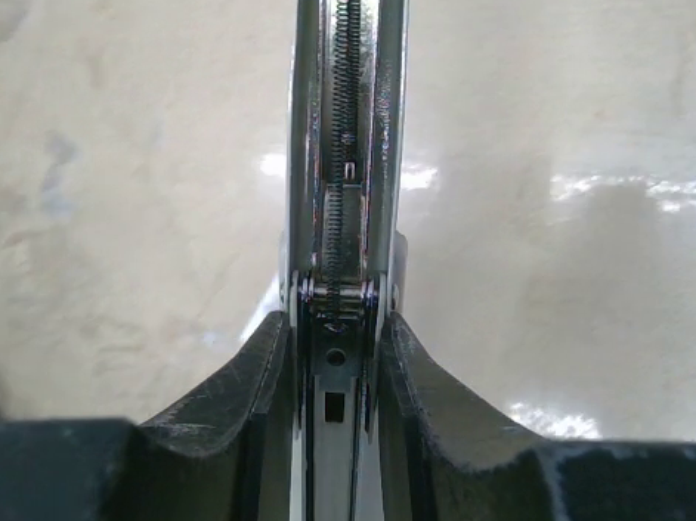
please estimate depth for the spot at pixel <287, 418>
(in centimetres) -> approx. 8.0 centimetres
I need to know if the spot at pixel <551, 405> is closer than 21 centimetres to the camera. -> no
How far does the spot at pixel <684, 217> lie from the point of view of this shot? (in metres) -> approx. 0.244 metres
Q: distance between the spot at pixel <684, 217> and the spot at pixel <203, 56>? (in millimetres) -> approx. 264 millimetres
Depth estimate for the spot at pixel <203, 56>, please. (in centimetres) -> approx. 33.5 centimetres
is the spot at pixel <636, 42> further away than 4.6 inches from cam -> yes
